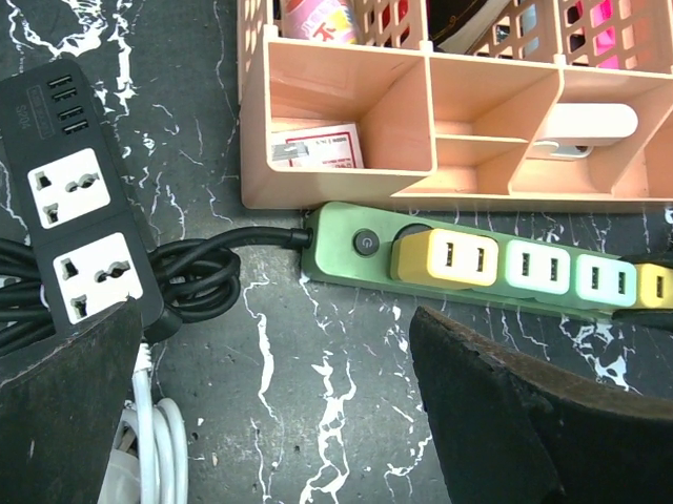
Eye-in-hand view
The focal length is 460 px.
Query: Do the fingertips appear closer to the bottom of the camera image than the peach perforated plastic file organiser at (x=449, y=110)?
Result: Yes.
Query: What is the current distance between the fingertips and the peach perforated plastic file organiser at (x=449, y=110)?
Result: Approximately 213 mm.
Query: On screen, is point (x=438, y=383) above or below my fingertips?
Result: Below.
